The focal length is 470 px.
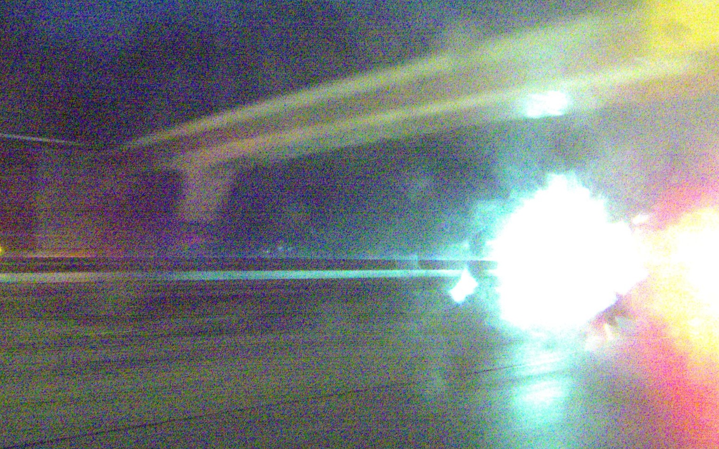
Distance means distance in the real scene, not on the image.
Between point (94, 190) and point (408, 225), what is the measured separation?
83.5 feet

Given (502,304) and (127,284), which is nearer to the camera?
(127,284)

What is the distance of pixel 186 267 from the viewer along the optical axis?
11128 mm

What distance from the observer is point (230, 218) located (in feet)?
111

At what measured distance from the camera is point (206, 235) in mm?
30007

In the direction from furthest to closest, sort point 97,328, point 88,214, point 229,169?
1. point 229,169
2. point 88,214
3. point 97,328

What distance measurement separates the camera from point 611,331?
8.43 m

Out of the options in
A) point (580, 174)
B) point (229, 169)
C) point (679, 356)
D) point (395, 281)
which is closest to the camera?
point (679, 356)

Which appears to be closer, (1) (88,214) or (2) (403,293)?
(2) (403,293)

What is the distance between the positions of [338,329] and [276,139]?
15.5 metres

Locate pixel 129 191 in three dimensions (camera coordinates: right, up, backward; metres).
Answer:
(-7.39, 1.01, -15.32)

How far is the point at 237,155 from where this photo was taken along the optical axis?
25.3m

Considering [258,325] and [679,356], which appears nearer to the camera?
[679,356]

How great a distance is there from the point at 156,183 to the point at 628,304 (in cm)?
3560

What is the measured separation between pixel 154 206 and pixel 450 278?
28592mm

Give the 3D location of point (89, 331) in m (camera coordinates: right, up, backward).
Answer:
(-4.44, -1.69, -7.79)

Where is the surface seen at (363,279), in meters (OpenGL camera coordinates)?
(0.11, -1.27, -11.09)

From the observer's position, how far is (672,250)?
47647 mm

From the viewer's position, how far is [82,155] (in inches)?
576

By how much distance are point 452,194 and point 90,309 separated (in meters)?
47.7

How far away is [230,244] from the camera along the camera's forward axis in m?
29.6

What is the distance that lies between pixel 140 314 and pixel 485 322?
647 centimetres

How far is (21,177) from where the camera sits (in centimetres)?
1389
